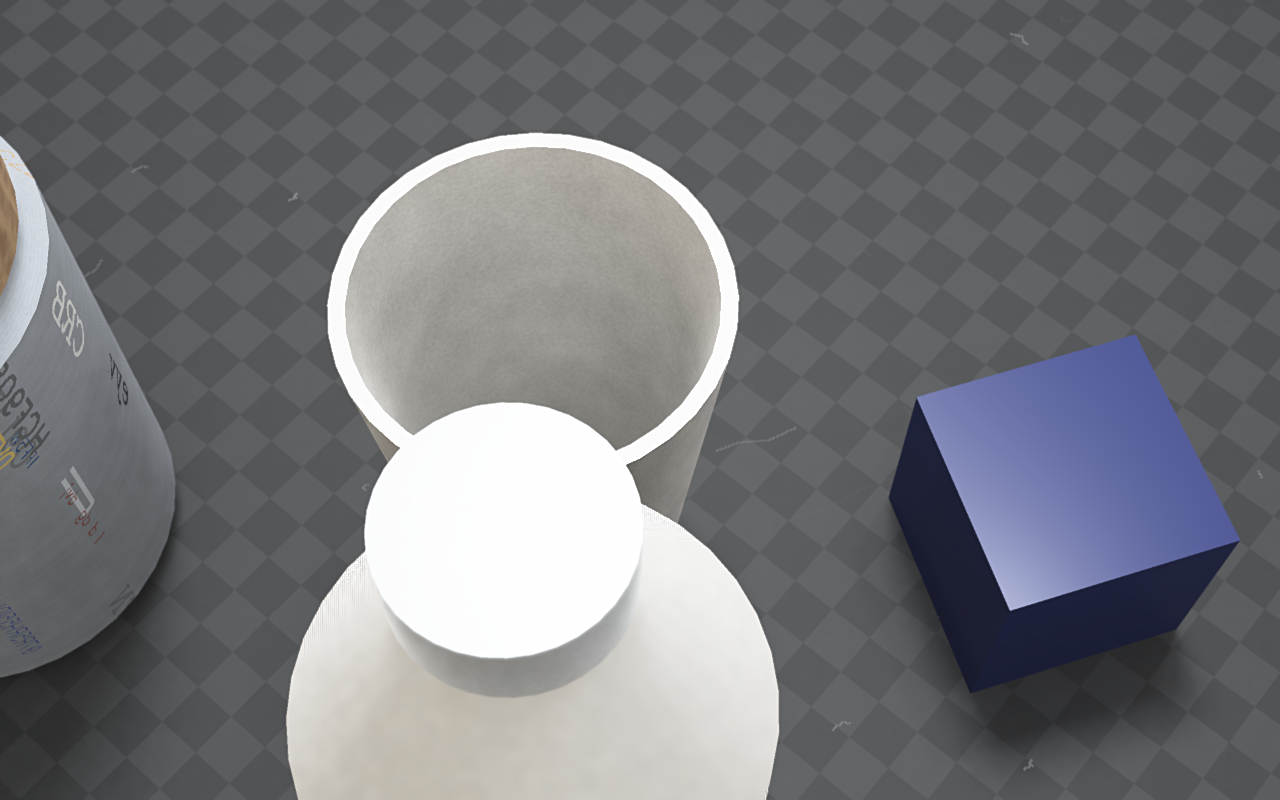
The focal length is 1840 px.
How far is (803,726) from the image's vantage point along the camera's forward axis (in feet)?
1.290

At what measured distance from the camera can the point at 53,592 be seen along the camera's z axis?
372 millimetres

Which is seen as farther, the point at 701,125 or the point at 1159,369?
the point at 701,125

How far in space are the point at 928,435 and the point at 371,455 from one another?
130 mm

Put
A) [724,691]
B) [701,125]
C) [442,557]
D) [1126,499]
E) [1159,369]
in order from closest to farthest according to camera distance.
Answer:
[442,557]
[724,691]
[1126,499]
[1159,369]
[701,125]

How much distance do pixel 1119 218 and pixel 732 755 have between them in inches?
10.12

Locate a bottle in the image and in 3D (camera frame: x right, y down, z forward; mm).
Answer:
(529, 635), at (-12, 25, 193)

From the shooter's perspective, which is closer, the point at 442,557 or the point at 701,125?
the point at 442,557

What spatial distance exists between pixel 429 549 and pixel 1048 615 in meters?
0.198

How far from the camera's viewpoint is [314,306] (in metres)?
0.442

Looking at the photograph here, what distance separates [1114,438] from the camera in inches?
14.60

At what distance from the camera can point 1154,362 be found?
1.427 feet

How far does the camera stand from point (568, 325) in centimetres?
38.5

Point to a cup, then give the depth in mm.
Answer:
(540, 301), 379 mm

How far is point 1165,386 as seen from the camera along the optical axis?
17.00 inches

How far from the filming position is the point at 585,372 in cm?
39.8

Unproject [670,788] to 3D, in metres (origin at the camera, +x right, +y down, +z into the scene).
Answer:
(0.004, 0.048, 0.229)

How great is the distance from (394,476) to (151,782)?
21.4 cm

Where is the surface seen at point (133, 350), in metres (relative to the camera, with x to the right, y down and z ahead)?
(-0.120, -0.012, 0.437)
